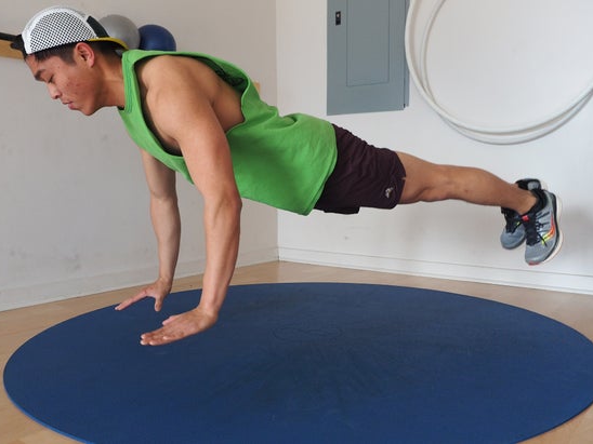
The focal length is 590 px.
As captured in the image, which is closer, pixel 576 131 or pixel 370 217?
pixel 576 131

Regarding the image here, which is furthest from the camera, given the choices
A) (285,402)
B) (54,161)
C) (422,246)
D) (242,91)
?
(422,246)

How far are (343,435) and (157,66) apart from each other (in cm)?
106

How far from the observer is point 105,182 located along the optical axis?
10.2 ft

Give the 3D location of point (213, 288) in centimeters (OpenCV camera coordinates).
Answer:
(-19, 16, 139)

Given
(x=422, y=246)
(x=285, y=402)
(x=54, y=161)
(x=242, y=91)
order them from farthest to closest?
1. (x=422, y=246)
2. (x=54, y=161)
3. (x=242, y=91)
4. (x=285, y=402)

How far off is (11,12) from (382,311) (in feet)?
6.97

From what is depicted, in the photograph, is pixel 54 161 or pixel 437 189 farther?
pixel 54 161

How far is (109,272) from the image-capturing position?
3136 millimetres

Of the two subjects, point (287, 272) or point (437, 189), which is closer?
point (437, 189)

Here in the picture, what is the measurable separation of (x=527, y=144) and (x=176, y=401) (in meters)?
2.36

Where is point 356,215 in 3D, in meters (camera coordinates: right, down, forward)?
(0.38, -0.04, 3.74)

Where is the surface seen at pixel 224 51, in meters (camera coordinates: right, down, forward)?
(-0.45, -1.07, 3.74)

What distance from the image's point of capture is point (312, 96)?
155 inches

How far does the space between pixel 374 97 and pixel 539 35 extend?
1.00m

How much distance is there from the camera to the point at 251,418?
4.44 ft

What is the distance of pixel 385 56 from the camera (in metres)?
3.54

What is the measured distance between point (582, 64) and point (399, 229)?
1.34 m

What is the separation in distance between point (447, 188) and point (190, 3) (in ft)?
7.05

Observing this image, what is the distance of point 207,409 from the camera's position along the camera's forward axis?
1.40m

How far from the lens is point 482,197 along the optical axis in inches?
86.0

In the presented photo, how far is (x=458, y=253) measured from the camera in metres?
3.33

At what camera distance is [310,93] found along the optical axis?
395 cm
